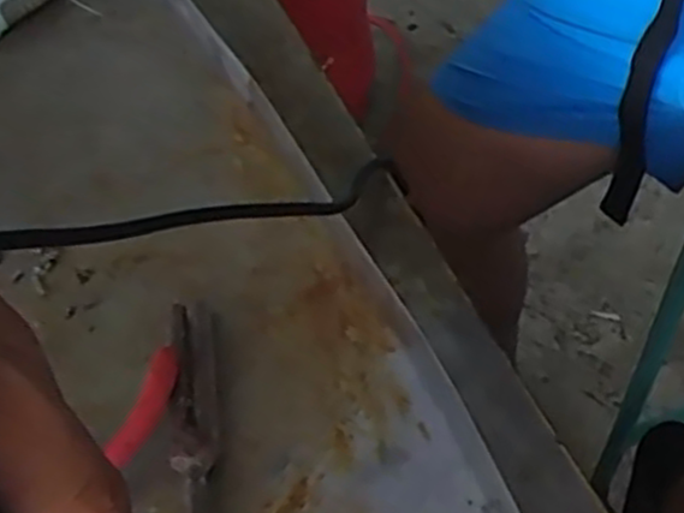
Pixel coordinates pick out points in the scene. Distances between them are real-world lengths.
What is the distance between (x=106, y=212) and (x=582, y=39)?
325mm

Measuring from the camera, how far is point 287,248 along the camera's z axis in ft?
1.514

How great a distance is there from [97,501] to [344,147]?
33.0cm

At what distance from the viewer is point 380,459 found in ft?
1.239

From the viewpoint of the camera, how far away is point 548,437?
37.1 cm

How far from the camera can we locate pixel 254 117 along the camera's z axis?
52.7 cm

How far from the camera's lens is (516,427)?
14.81 inches

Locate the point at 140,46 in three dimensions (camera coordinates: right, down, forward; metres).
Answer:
(-0.125, -0.133, 0.583)

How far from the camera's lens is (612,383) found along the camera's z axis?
124.0cm

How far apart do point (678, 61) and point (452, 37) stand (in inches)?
57.67

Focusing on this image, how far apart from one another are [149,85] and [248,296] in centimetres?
18.3

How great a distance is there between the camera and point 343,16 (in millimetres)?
1438

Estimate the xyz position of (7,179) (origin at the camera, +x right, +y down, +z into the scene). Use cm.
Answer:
(-18.2, -4.3, 52.1)

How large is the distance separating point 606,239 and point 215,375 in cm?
108.5

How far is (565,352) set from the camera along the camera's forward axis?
1294mm

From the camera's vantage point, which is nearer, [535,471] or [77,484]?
[77,484]

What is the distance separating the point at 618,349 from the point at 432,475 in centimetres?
97.3

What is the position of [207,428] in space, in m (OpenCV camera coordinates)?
(-0.055, 0.072, 0.390)

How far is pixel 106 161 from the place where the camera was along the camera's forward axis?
534 mm
